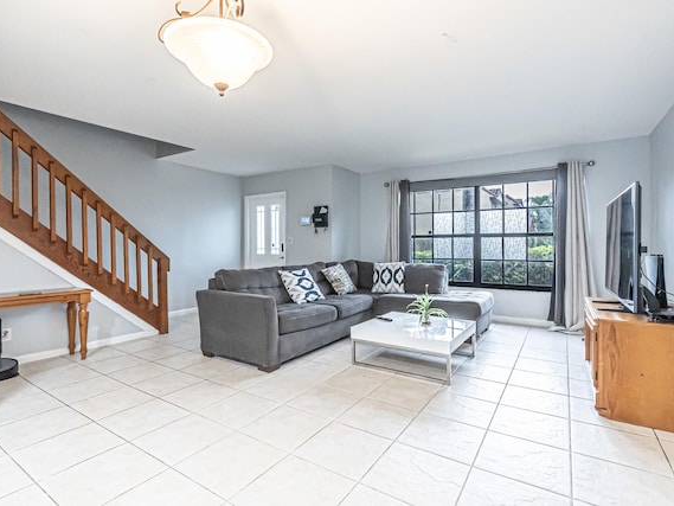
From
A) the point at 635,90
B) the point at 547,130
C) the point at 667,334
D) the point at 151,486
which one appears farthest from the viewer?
the point at 547,130

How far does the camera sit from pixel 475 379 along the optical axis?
302cm

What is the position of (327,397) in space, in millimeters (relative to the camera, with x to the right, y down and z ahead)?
(-70, 1072, 2670)

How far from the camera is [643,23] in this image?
2116 mm

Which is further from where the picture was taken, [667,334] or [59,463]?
[667,334]

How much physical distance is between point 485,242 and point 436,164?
1.43 m

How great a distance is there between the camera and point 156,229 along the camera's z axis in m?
5.40

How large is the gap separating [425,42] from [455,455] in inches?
96.7

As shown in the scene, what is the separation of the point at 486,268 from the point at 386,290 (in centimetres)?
159

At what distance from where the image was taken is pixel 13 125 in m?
3.40

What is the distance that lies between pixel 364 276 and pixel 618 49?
3.84m

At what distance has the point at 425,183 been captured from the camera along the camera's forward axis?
19.0ft

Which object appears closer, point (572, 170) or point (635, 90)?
point (635, 90)

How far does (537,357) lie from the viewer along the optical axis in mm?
3609

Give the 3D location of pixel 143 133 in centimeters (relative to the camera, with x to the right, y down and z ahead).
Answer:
(-221, -137, 410)

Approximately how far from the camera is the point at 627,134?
4231 millimetres

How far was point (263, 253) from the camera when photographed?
6630mm

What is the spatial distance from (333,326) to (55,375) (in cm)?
258

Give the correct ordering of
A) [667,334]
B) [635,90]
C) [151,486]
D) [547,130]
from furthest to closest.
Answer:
[547,130] > [635,90] > [667,334] > [151,486]

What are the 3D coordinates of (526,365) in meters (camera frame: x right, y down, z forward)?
(1.77, 1.05, 3.37)

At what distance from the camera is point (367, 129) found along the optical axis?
4.02m

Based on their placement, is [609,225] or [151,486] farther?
[609,225]

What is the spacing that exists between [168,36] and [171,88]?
153 cm
